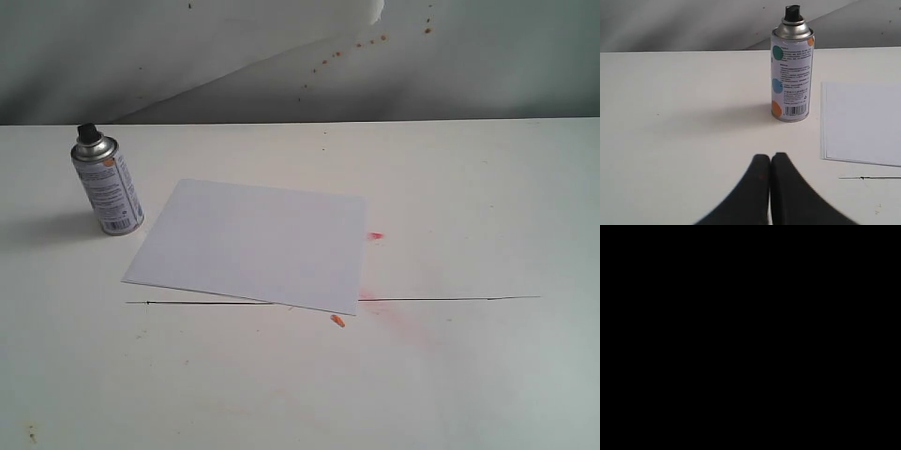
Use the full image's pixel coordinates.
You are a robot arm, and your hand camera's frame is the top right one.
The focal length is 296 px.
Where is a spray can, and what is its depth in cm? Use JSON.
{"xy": [792, 76], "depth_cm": 40.9}
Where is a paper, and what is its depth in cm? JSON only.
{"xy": [892, 126], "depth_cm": 44.2}
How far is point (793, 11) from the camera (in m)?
0.380
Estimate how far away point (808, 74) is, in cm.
41.9
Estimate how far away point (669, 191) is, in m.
0.348
